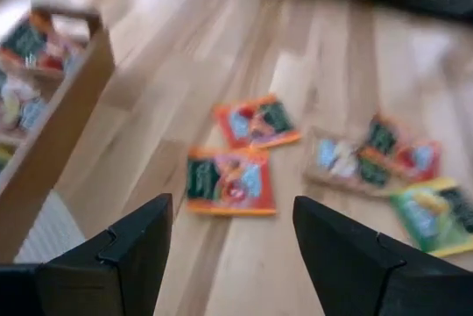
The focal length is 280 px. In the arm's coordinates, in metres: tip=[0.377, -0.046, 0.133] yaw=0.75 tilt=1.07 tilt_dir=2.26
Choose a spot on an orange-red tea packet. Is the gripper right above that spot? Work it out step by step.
Orange-red tea packet: at (229, 184)
Spot straight below the gripper: (208, 298)
Offset right in the picture ≈ 0.017 m
Offset up in the picture ≈ 0.090 m
Picture right, in the arm's axes = (cos(yaw), sin(yaw)) = (cos(0.75), sin(0.75)) = (0.732, 0.682)
Picture up, in the arm's axes = (-sin(yaw), cos(yaw)) = (-0.682, 0.732)
Move = offset right * picture right + offset up * picture up = 0.017 * (0.732, 0.682) + 0.090 * (-0.682, 0.732) = (-0.049, 0.077) m
Target = tip + move = (0.377, -0.046) + (-0.049, 0.077) = (0.328, 0.031) m
Length of the move = sqrt((-0.049)^2 + 0.077^2) = 0.091 m
Lined up (within 0.02 m)? 0.091 >= 0.02, so no
